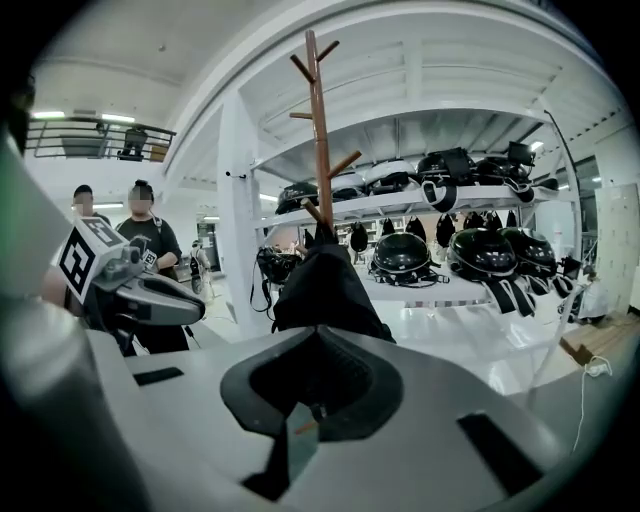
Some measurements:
The spot at (x=373, y=198) is at a depth of 62.2 centimeters.
Straight-line distance, the spot at (x=403, y=156) to the spot at (x=306, y=122): 140.2 centimeters.
The spot at (x=403, y=156) has a depth from the camera of 98.8 centimeters.
The depth at the spot at (x=264, y=233) is 106.7 centimeters.
Measured in 3D, the distance from the spot at (x=405, y=137) to the spot at (x=396, y=142) is 7.8 centimeters.
For the spot at (x=289, y=132) versus the spot at (x=396, y=142), closer to the camera is the spot at (x=396, y=142).
